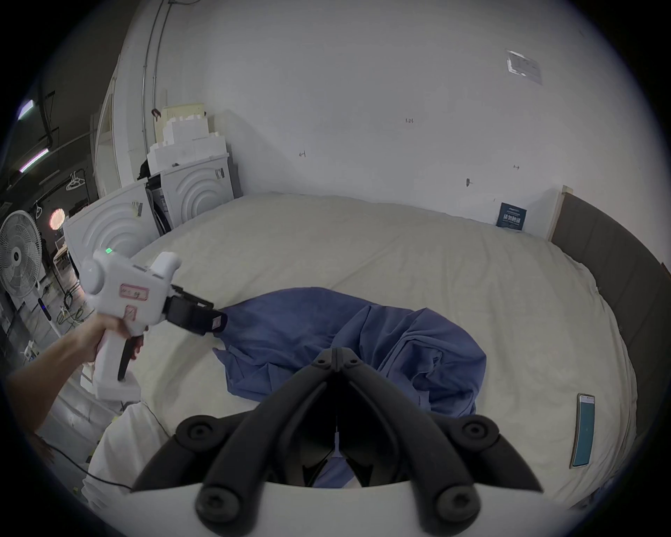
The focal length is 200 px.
[request] Seen from the camera, which is farther off, point (345, 163) or point (200, 397)?
[reply] point (345, 163)
[request] how far away is point (304, 162) from point (345, 163)
Report lengths in centimetres. No need to be exact. Leave out the unit.
[reply] 28
[request] I'm wondering how far point (276, 246) is from point (267, 120). Report lengths in centimetres. No need to be exact. Leave out the unit.
[reply] 109
[request] How far is point (304, 162) from where the picture was taken, in centimetres? No need to be exact. Leave out the unit.
[reply] 114
[request] Distance from camera: which is greater, point (427, 353) or point (267, 120)?
[reply] point (267, 120)
[request] Camera distance of point (195, 329), in centimetres? No need to be exact. Leave out the unit.
[reply] 22
[request] Compute the norm of the vector from point (195, 329) to point (427, 353). Report lengths in centimetres. No need to be exact. Leave out the unit.
[reply] 31
[request] Find the depth of point (276, 246). Report lengths in centimetres. No need to be exact. Leave out the unit.
[reply] 60
